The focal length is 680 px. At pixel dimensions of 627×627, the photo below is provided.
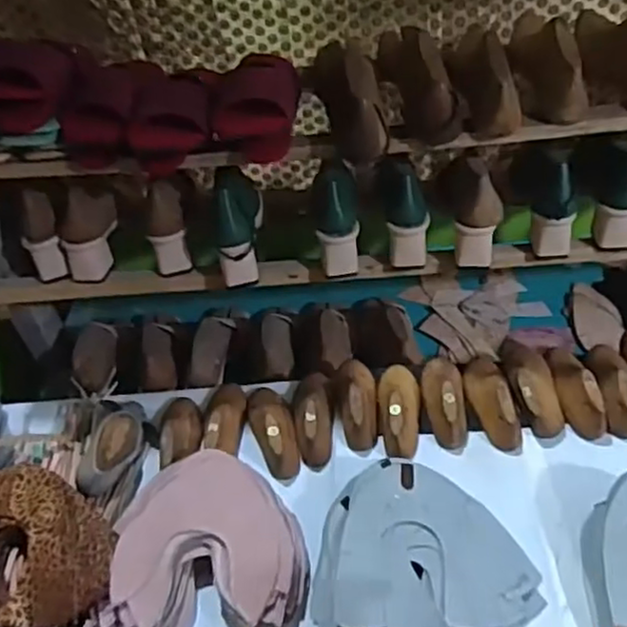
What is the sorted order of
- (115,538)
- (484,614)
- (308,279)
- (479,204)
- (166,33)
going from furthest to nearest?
(166,33)
(308,279)
(479,204)
(115,538)
(484,614)

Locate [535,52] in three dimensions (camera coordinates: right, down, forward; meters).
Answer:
(0.263, -0.309, 0.799)

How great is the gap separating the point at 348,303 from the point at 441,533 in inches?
23.19

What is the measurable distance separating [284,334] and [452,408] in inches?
13.74

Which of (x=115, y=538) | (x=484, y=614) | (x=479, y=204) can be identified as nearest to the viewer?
(x=484, y=614)

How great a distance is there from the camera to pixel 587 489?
0.763 metres

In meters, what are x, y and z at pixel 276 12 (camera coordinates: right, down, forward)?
(-0.057, -0.464, 1.044)

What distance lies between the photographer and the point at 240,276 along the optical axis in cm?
89.7

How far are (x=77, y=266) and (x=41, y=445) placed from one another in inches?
9.67

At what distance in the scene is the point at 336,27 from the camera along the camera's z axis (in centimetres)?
105.2

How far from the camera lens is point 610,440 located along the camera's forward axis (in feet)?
2.658

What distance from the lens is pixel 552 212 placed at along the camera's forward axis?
2.802ft

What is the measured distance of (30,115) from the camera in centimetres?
77.4

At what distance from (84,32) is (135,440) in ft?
2.088

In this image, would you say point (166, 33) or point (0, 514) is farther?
point (166, 33)

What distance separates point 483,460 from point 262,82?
51.2 centimetres

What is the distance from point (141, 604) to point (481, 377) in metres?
0.479

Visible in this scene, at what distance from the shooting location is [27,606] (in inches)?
26.53

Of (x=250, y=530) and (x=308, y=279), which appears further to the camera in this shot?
(x=308, y=279)

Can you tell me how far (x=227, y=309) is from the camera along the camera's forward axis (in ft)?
4.114

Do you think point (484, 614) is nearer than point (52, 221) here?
Yes

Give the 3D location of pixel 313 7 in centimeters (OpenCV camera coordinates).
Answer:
(0.0, -47.0, 103.7)

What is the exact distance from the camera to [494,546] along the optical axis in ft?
2.295
